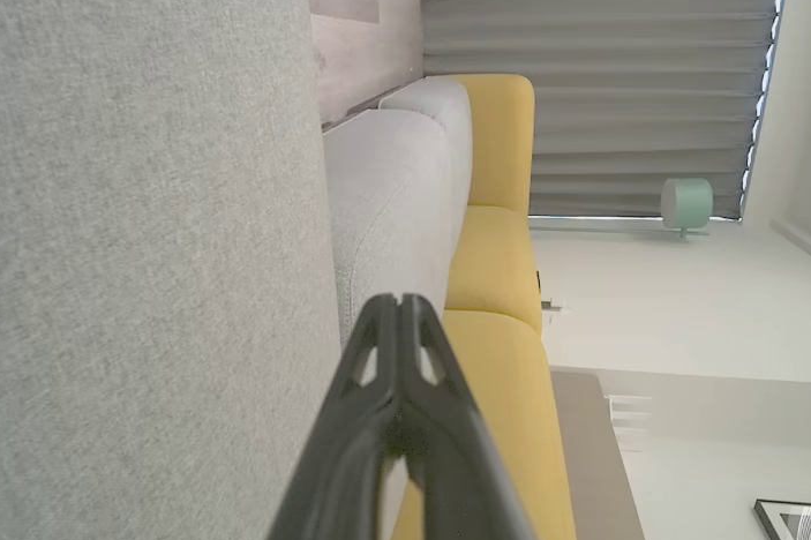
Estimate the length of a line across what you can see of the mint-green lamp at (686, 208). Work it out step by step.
Physical size ≈ 32.4 cm
Edges: (686, 178), (686, 235)
Size in the image = 235 - 178 = 57 px
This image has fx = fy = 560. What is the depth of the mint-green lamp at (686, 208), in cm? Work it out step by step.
Depth = focal length · physical size / size in the image = 560 · 32.4 / 57 = 318.3 cm
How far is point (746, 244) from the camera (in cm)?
318.6
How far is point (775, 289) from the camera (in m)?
2.607
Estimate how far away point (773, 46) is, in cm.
314.6
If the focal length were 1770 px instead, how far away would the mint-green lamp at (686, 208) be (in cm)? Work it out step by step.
Depth = focal length · physical size / size in the image = 1770 · 32.4 / 57 = 1006.1 cm
